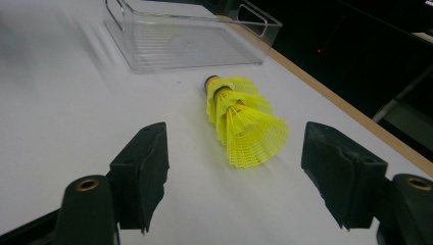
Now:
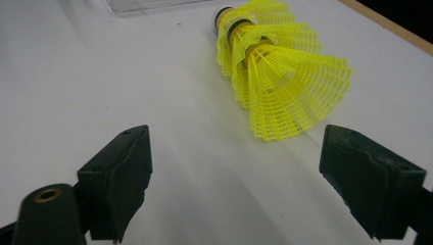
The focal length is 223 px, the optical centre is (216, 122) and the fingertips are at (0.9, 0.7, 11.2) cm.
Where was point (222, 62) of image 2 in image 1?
[209, 113]
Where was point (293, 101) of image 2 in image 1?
[255, 142]
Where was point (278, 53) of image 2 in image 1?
[246, 111]
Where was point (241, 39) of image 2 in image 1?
[223, 99]
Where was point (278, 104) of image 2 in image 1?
[245, 144]
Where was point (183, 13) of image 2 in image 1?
[182, 74]
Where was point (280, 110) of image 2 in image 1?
[246, 148]
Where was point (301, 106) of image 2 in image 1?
[260, 146]
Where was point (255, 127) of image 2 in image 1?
[230, 157]
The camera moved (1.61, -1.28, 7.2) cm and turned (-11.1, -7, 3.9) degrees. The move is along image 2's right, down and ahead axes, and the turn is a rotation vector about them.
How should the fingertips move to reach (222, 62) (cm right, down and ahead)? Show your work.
Match in image 1: (209, 113)
Lens distortion: small, but there's too little parallax to triangulate reliably
Estimated depth ≈ 17.2 cm
Right of the camera = (x - centre x) * depth / focal length = (222 - 216) * 17.2 / 223 = 0.5 cm
Down from the camera = (y - centre y) * depth / focal length = (62 - 122) * 17.2 / 223 = -4.6 cm
Offset = (right, down, depth) - fingertips = (0.5, -4.6, 17.2) - (0.9, 0.7, 11.2) = (-0.4, -5.3, 6.0) cm
Between the fingers? no
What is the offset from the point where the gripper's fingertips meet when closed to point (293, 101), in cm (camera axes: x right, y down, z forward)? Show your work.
Match in image 1: (255, 142)
Lens distortion: small
Without the rotation = (255, 142) rotated by (11.1, 7, -3.9) degrees = (284, 95)
Parallax in x = 284 - 293 = -9 px, too small to triangulate
Estimated depth ≈ 15.8 cm
Right of the camera = (x - centre x) * depth / focal length = (293 - 216) * 15.8 / 223 = 5.5 cm
Down from the camera = (y - centre y) * depth / focal length = (101 - 122) * 15.8 / 223 = -1.5 cm
Offset = (right, down, depth) - fingertips = (5.5, -1.5, 15.8) - (0.9, 0.7, 11.2) = (4.6, -2.2, 4.6) cm
Between the fingers? no
